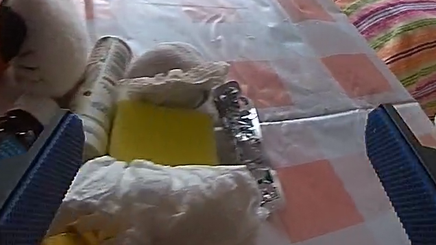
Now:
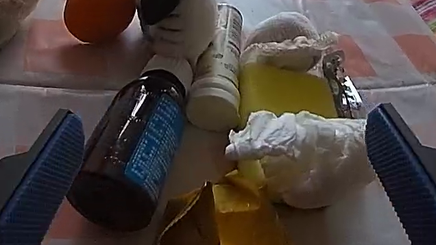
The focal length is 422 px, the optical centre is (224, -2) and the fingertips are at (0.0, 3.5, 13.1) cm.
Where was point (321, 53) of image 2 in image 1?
[205, 86]
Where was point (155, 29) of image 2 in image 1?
[15, 68]
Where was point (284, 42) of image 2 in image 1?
[157, 76]
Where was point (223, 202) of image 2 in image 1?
out of view
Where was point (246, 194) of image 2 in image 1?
out of view
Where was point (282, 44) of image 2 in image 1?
[152, 79]
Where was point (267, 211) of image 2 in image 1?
out of view
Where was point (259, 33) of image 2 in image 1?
[135, 67]
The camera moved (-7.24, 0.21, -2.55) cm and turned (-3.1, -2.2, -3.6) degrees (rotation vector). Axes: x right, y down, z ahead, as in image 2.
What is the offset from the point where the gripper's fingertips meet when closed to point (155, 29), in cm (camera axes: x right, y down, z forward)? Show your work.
Same point in image 1: (15, 68)
Lens distortion: too large to triangulate
Estimated depth ≈ 25.2 cm
Right of the camera = (x - centre x) · depth / focal length = (155 - 224) · 25.2 / 422 = -4.1 cm
Down from the camera = (y - centre y) · depth / focal length = (29 - (-2)) · 25.2 / 422 = 1.9 cm
From the fingertips = (right, down, depth) - fingertips = (-4.1, 1.9, 25.2) - (0.0, 3.5, 13.1) = (-4.1, -1.6, 12.1) cm
Between the fingers? no
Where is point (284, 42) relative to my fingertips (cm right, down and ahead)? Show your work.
Same point in image 1: (157, 76)
Lens distortion: small
Corrected for the turn = (157, 76) rotated by (3.1, 2.2, 3.6) degrees = (170, 48)
Disparity in x = 170 - 284 = -114 px
Pixels from centre = 170 - 224 = -54 px
Depth = (focal length · move right - pixels from centre · move ahead) / disparity = (422 · (-7.24) - (-54) · (-2.55)) / (-114) = (-3055.28 - 137.7) / (-114) = -3192.98 / (-114) = 28.0 cm
Right of the camera = (x - centre x) · depth / focal length = (284 - 224) · 28.0 / 422 = 4.0 cm
Down from the camera = (y - centre y) · depth / focal length = (42 - (-2)) · 28.0 / 422 = 2.9 cm
From the fingertips = (right, down, depth) - fingertips = (4.0, 2.9, 28.0) - (0.0, 3.5, 13.1) = (4.0, -0.6, 14.9) cm
Between the fingers? no
